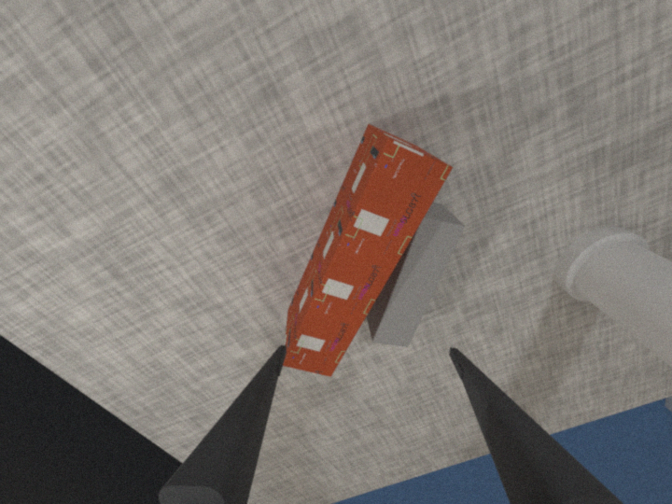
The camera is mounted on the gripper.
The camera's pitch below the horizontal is 61 deg.
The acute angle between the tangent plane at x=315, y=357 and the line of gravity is 90 deg.
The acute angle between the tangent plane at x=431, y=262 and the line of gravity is 90 deg.
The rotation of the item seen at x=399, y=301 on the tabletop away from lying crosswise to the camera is 76 deg.
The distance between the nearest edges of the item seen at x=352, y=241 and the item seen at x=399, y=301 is 1.2 cm.
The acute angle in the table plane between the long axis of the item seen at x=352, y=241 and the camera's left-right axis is 67 deg.
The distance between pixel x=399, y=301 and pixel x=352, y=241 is 10.0 cm.
